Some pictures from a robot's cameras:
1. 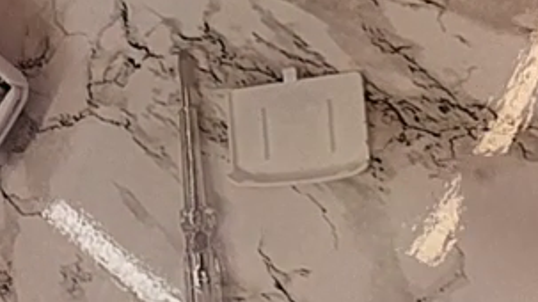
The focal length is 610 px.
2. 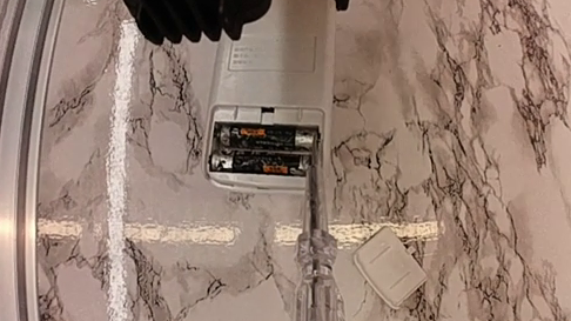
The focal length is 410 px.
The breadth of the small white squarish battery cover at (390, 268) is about 3.5 centimeters.
